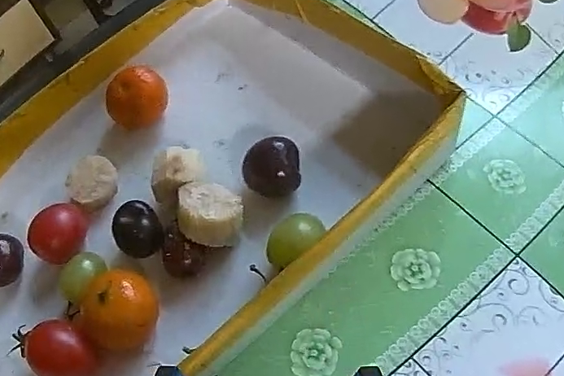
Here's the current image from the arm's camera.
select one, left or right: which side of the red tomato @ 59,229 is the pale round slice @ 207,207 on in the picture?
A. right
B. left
A
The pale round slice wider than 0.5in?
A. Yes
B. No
A
